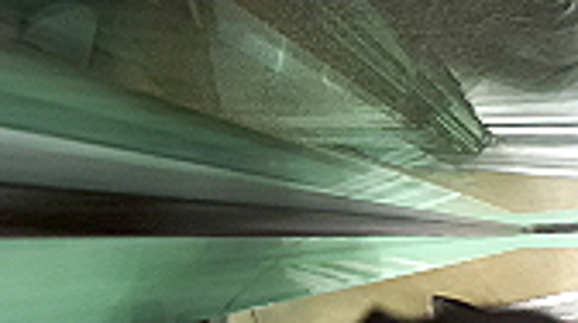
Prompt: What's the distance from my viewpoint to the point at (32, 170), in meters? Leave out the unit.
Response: 0.099

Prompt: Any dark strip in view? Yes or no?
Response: Yes.

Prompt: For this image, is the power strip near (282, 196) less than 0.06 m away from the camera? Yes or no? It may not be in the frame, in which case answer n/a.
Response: n/a

